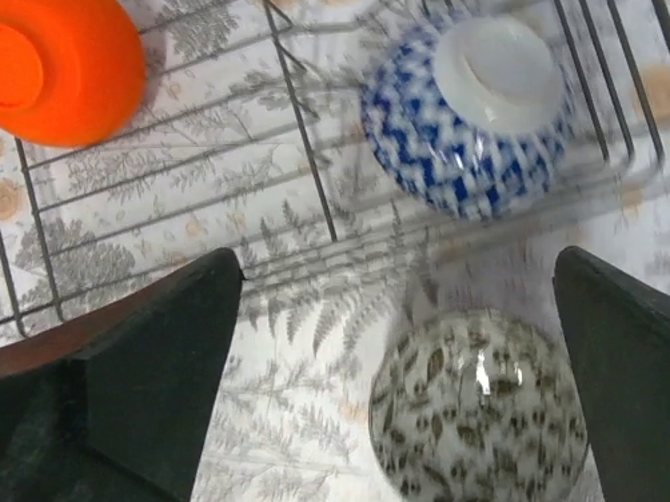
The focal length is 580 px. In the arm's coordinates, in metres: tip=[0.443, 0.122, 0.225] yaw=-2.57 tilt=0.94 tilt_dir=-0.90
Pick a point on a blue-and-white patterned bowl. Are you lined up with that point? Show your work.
Blue-and-white patterned bowl: at (466, 95)
Spot straight below the gripper: (450, 236)
Error right in the image: about 0.015 m
Error up in the image: about 0.065 m
Image right, in the arm's axes = (cos(yaw), sin(yaw)) = (cos(-2.57), sin(-2.57)) = (-0.841, -0.541)
Image up, in the arm's axes = (-sin(yaw), cos(yaw)) = (0.541, -0.841)
Move = error right * image right + error up * image up = 0.015 * (-0.841, -0.541) + 0.065 * (0.541, -0.841) = (0.023, -0.063) m
New position = tip + move = (0.443, 0.122) + (0.023, -0.063) = (0.466, 0.059) m
Distance to move = sqrt(0.023^2 + (-0.063)^2) = 0.067 m
Lined up (within 0.02 m)? 0.067 >= 0.02, so no
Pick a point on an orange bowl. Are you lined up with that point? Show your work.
Orange bowl: at (50, 58)
Spot straight below the gripper: (450, 236)
Error right in the image: about -0.217 m
Error up in the image: about 0.101 m
Image right, in the arm's axes = (cos(yaw), sin(yaw)) = (cos(-2.57), sin(-2.57)) = (-0.841, -0.541)
Image up, in the arm's axes = (-sin(yaw), cos(yaw)) = (0.541, -0.841)
Move = error right * image right + error up * image up = -0.217 * (-0.841, -0.541) + 0.101 * (0.541, -0.841) = (0.237, 0.032) m
New position = tip + move = (0.443, 0.122) + (0.237, 0.032) = (0.680, 0.154) m
Distance to move = sqrt(0.237^2 + 0.032^2) = 0.239 m
Lined up (within 0.02 m)? 0.239 >= 0.02, so no
